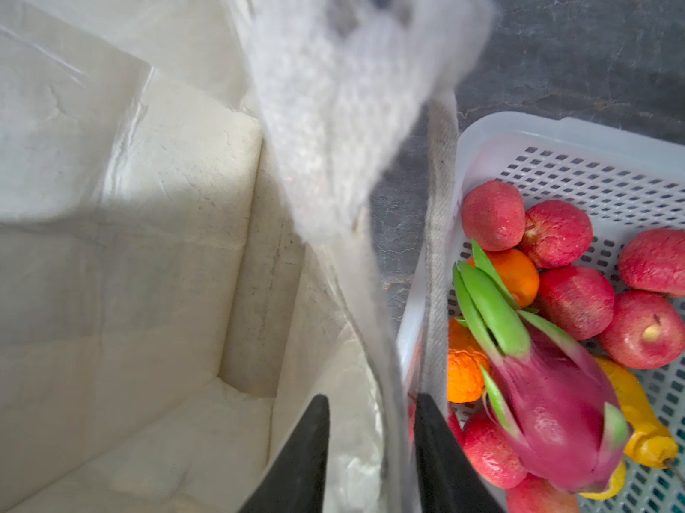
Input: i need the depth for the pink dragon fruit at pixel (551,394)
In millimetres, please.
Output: 186 millimetres.
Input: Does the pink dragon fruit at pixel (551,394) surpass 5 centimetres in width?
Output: Yes.
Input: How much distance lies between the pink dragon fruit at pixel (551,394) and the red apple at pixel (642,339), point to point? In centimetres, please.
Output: 11.7 centimetres.
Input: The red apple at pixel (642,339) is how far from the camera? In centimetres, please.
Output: 23.5 centimetres.
